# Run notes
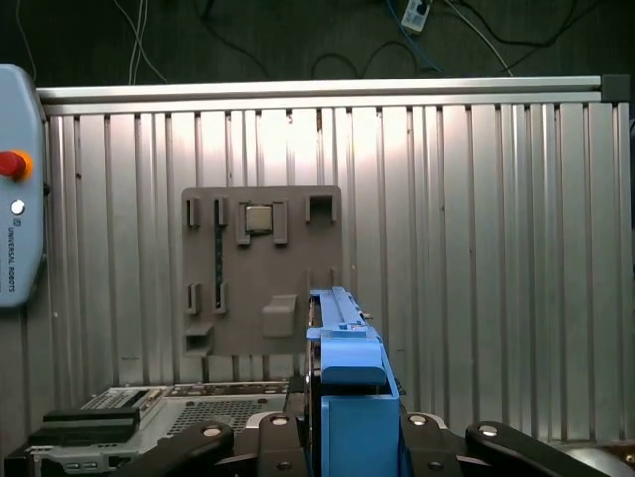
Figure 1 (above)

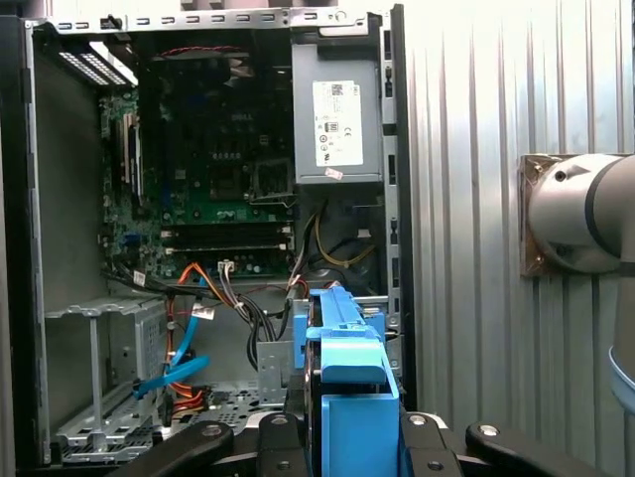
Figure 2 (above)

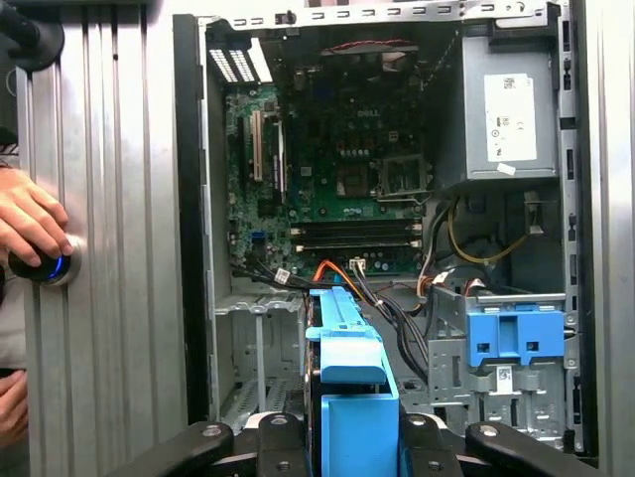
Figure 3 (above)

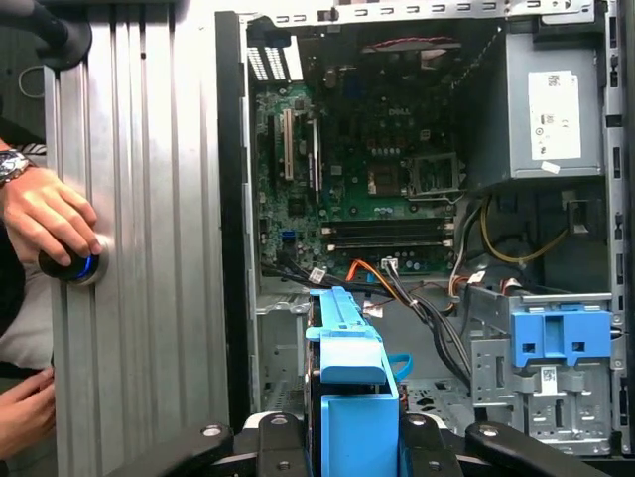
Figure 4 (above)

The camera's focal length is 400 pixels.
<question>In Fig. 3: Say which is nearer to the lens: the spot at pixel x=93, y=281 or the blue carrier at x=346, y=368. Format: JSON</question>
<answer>{"estimate": "blue carrier at x=346, y=368"}</answer>
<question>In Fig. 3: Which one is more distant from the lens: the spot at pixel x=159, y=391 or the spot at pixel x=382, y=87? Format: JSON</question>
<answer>{"estimate": "spot at pixel x=159, y=391"}</answer>
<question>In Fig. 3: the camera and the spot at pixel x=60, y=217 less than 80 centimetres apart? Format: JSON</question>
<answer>{"estimate": true}</answer>
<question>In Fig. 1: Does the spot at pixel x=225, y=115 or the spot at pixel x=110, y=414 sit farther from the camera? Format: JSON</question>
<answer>{"estimate": "spot at pixel x=225, y=115"}</answer>
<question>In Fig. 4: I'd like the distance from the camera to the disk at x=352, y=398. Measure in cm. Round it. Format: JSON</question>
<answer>{"estimate_cm": 11}</answer>
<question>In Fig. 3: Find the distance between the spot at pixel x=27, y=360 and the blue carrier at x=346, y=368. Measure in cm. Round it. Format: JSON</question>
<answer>{"estimate_cm": 60}</answer>
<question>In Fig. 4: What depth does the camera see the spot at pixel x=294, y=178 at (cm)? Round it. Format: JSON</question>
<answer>{"estimate_cm": 49}</answer>
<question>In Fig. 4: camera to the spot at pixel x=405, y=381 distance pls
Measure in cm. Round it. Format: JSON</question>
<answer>{"estimate_cm": 51}</answer>
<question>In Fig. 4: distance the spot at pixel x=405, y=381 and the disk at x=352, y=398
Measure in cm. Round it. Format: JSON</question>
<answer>{"estimate_cm": 44}</answer>
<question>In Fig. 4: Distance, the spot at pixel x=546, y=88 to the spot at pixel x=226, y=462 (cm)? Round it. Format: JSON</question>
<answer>{"estimate_cm": 39}</answer>
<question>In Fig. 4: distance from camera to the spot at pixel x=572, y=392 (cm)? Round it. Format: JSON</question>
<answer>{"estimate_cm": 34}</answer>
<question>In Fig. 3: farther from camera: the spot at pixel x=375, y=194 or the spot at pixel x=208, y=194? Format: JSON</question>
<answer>{"estimate": "spot at pixel x=375, y=194"}</answer>
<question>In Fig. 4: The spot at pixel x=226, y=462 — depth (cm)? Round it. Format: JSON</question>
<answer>{"estimate_cm": 10}</answer>
